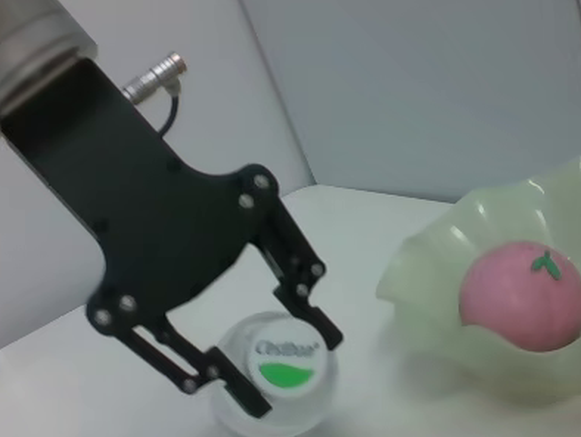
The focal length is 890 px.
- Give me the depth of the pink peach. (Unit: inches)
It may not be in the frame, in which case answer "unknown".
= 17.6
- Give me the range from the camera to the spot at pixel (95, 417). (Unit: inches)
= 24.0
